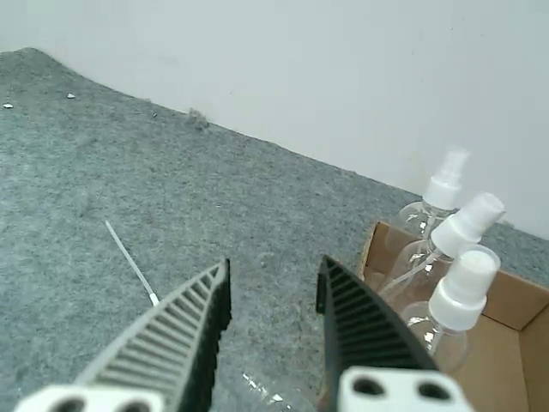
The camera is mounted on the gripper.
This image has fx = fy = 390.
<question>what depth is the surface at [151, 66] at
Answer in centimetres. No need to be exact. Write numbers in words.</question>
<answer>Forty-seven centimetres</answer>
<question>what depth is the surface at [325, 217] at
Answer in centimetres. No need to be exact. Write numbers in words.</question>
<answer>Forty centimetres</answer>
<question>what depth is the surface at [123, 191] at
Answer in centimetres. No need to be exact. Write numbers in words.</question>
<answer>Thirty-six centimetres</answer>
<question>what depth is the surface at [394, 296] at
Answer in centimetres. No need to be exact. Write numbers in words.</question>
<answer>Twenty-six centimetres</answer>
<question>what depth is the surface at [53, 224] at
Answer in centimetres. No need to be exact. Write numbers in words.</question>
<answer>Thirty-two centimetres</answer>
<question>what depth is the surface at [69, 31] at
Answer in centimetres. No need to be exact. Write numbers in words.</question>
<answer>Forty-seven centimetres</answer>
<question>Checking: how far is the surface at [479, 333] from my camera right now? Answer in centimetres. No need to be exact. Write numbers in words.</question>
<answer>Thirty-three centimetres</answer>
